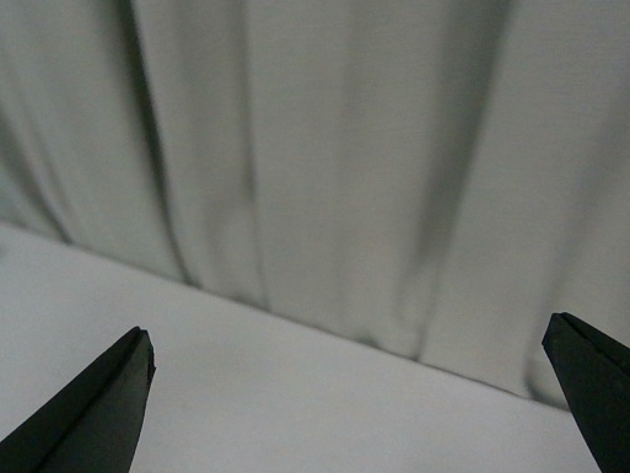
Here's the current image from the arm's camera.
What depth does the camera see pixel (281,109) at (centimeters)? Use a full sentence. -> The camera sees pixel (281,109) at a depth of 29.4cm.
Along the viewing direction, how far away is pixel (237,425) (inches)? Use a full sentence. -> From the lens, pixel (237,425) is about 15.4in away.
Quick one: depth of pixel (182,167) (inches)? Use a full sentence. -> From where the picture was taken, pixel (182,167) is about 14.3in away.
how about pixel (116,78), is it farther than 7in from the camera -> yes
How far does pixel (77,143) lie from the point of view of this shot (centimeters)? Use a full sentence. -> Relative to the camera, pixel (77,143) sits at a depth of 38.5cm.
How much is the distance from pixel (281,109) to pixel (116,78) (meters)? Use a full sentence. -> The direct distance between pixel (281,109) and pixel (116,78) works out to 0.139m.
